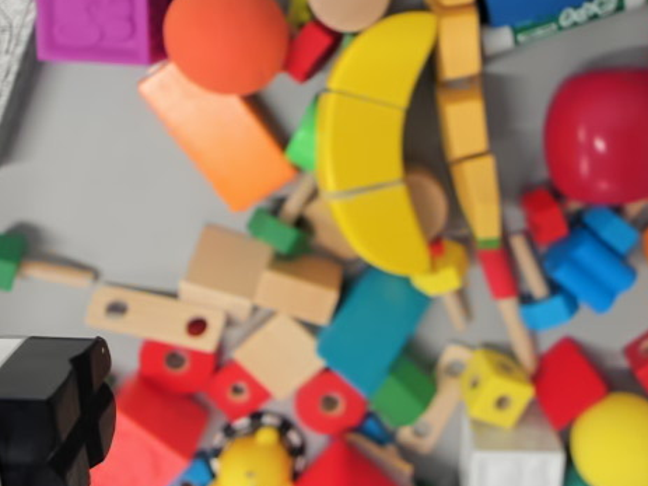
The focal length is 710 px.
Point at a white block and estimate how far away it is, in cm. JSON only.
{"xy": [512, 465], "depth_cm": 43.0}
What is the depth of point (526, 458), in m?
0.429
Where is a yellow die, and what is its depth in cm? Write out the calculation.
Pixel: (498, 385)
Opposite edges: (460, 375), (529, 402)
Apparent size = √((529 - 460)² + (402 - 375)²) = 74 px
True size ≈ 4.6 cm
Distance from the camera = focal length × true size / apparent size = 710 × 4.6 / 74 = 44.1 cm
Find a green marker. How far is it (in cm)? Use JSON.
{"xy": [596, 6], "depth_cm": 39.5}
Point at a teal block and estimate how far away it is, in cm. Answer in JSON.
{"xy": [372, 328], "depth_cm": 42.0}
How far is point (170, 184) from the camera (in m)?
0.428
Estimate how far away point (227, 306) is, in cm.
43.0
